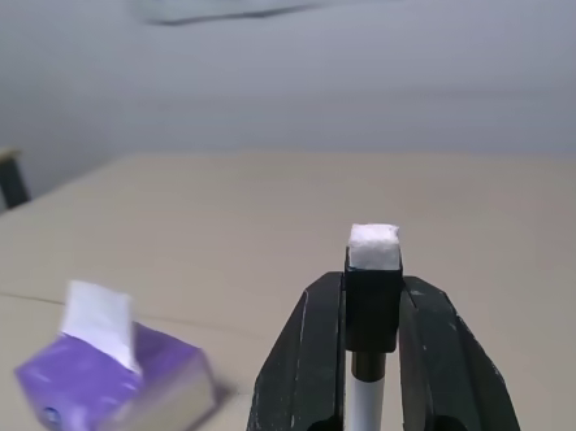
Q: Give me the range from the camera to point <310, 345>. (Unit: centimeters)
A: 9.4
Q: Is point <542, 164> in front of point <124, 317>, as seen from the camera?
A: no
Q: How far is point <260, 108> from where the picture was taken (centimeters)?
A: 158.6
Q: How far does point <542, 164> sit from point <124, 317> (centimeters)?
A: 78.3
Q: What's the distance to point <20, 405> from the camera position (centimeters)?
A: 45.5
